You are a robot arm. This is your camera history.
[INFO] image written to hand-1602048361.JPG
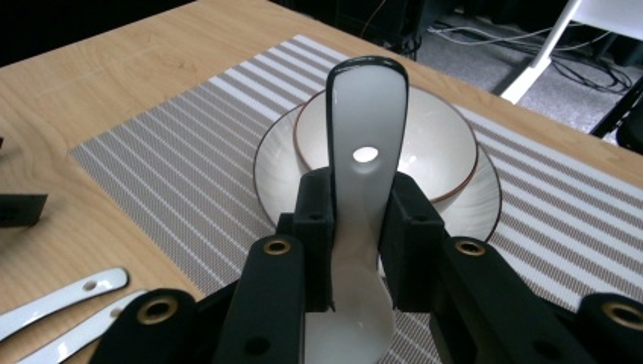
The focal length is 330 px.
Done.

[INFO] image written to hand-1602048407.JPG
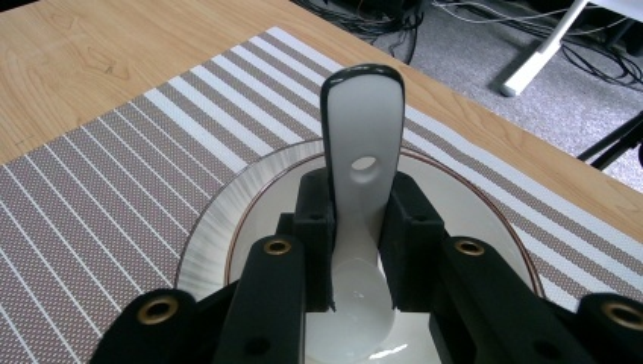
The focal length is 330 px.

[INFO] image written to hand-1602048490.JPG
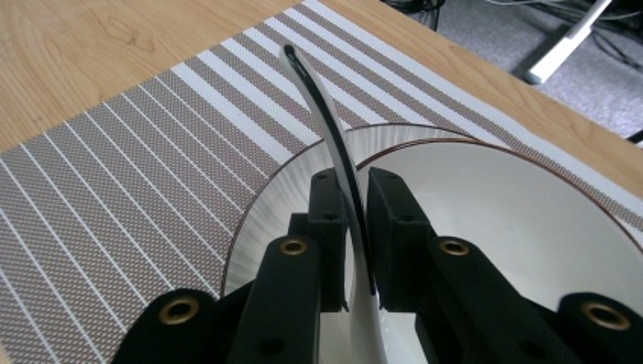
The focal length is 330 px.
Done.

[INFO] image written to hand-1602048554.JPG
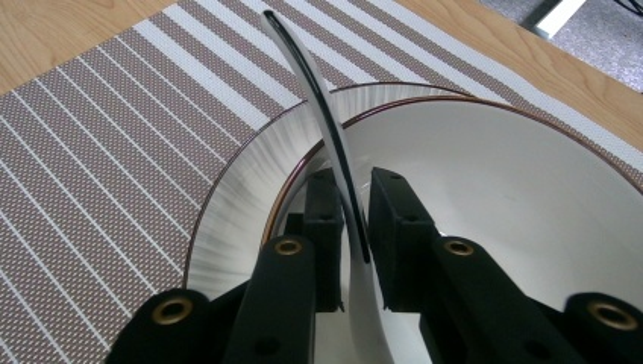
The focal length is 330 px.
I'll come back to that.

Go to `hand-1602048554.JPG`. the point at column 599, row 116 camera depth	0.206 meters.
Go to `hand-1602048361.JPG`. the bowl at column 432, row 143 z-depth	0.233 meters.
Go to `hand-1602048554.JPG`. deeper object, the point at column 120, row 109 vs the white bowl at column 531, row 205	The point at column 120, row 109.
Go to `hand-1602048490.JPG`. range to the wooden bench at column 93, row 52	0.244 meters.
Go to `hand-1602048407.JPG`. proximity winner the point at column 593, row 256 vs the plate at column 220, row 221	The plate at column 220, row 221.
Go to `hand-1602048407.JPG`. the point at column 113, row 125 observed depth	0.245 meters.
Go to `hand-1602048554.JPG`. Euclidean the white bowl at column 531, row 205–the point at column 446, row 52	0.156 meters.
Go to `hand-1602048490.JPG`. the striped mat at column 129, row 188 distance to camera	0.187 meters.
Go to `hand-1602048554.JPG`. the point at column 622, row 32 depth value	1.201 meters.
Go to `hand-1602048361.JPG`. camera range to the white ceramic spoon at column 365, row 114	0.080 meters.
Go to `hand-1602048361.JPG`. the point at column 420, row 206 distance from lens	0.081 meters.
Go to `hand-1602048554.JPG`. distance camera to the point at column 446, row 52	0.222 meters.
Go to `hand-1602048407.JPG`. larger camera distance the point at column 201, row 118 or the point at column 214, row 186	The point at column 201, row 118.
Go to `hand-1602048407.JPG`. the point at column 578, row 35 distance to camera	1.568 meters.
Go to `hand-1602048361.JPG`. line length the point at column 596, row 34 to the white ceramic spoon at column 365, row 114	2.103 meters.
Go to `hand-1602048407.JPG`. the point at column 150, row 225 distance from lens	0.202 meters.
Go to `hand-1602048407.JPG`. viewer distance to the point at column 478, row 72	1.356 meters.
